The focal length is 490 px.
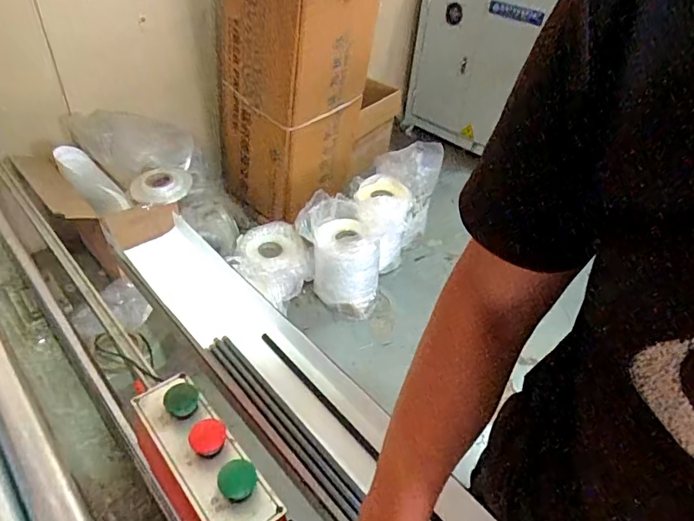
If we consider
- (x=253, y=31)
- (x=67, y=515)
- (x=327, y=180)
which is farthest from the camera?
(x=327, y=180)

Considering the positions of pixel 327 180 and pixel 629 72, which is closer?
pixel 629 72

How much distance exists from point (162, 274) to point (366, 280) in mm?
909

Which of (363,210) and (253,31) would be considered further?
(363,210)

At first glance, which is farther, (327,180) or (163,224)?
(327,180)

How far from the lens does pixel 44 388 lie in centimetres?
78.3

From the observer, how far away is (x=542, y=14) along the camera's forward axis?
7.154ft

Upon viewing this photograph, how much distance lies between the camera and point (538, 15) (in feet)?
7.16

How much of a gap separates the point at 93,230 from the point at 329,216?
83.2cm

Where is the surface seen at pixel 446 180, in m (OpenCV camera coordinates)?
(0.483, -0.388, 2.367)

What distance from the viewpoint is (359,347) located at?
5.651 ft

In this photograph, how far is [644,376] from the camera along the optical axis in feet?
0.83

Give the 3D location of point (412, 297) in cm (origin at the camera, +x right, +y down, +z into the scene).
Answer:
(24.7, 14.1, 184.5)

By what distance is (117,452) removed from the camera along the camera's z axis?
697 mm

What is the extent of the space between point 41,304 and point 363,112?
1.76m

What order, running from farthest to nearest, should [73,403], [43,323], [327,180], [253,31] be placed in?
[327,180], [253,31], [43,323], [73,403]

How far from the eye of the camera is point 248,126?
78.97 inches

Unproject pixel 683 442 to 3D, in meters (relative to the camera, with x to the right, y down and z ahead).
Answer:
(0.166, 0.090, 0.245)

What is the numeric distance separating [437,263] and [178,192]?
3.279 feet

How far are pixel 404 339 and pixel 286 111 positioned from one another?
38.43 inches

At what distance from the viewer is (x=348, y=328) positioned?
175.7 centimetres

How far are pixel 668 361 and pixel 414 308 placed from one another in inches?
62.68

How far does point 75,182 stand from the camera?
1739 mm
